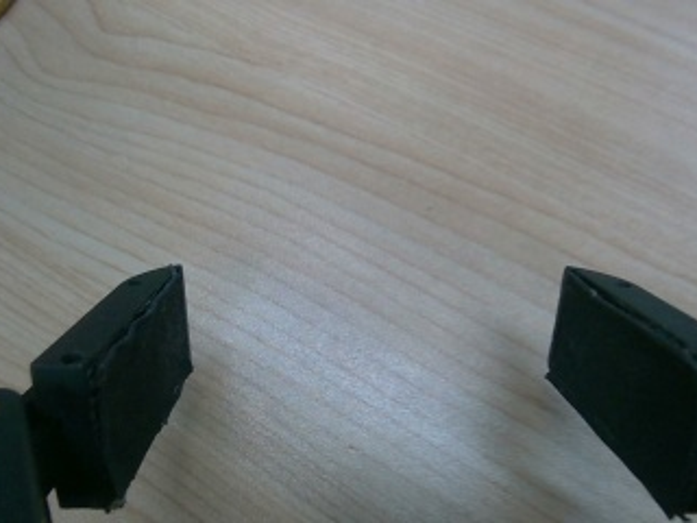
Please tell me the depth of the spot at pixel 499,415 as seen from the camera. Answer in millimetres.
111
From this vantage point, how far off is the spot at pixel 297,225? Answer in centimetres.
13.1
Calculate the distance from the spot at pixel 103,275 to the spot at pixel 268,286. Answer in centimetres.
4.5
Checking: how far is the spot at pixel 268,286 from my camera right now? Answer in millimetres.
123
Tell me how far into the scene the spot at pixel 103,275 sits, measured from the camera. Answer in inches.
4.9
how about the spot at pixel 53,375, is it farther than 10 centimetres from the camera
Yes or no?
No
